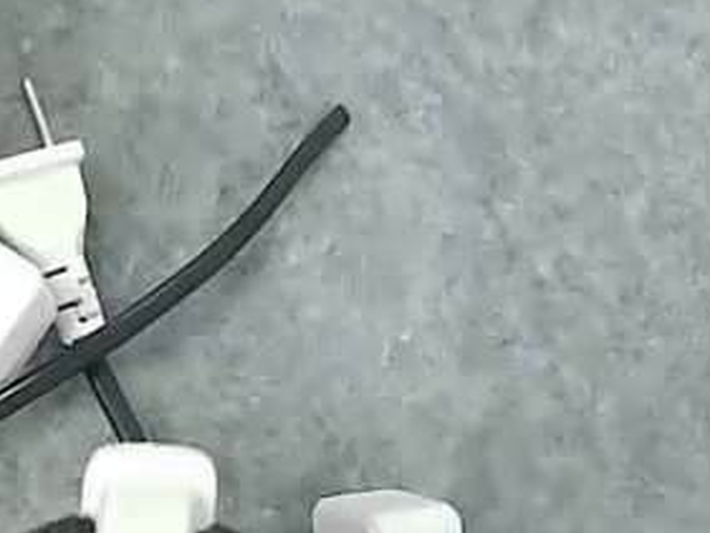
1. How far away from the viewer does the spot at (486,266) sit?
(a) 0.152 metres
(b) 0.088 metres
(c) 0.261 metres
(c)
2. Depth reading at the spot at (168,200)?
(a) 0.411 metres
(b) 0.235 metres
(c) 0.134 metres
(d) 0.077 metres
(b)
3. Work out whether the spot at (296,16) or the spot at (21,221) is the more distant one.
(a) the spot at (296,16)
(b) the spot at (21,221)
(a)
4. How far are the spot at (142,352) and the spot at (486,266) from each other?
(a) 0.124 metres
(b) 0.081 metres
(b)
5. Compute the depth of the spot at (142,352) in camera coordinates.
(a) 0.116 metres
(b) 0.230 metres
(b)
